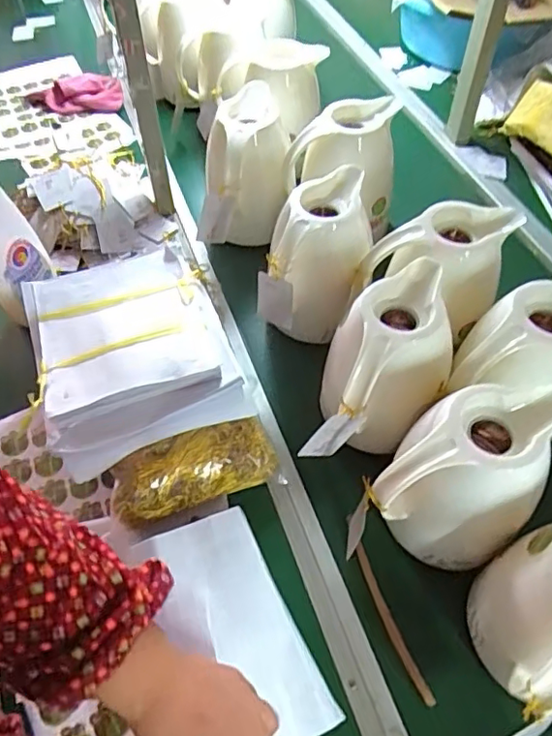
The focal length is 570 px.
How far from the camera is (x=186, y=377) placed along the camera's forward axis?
63.5 cm

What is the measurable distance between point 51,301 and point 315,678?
0.537 metres

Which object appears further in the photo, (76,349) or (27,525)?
(76,349)

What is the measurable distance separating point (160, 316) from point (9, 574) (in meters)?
0.388

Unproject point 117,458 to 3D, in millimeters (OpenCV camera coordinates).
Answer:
(-178, 102, 640)

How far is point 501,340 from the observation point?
599 millimetres

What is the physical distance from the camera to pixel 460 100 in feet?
3.521

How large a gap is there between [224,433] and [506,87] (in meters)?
0.981

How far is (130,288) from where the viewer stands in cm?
73.1

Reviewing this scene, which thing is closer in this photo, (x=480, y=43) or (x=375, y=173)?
(x=375, y=173)

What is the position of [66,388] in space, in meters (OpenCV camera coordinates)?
(-0.232, 0.023, 0.625)

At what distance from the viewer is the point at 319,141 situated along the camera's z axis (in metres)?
0.817

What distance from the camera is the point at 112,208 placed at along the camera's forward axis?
912 millimetres

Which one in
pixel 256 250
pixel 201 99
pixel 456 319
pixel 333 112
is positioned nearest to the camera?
pixel 456 319

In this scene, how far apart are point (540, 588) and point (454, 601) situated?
6.09 inches

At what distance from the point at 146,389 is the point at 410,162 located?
623mm

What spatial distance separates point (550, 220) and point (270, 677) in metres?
0.891

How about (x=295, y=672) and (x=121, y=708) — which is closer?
(x=121, y=708)

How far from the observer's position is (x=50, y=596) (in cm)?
37.7

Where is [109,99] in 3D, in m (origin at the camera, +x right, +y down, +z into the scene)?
(-0.313, -0.506, 1.059)

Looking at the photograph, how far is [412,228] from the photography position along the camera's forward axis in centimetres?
69.1

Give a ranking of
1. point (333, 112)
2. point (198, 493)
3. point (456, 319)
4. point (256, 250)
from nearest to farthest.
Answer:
point (198, 493) < point (456, 319) < point (333, 112) < point (256, 250)

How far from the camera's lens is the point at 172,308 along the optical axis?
0.701m
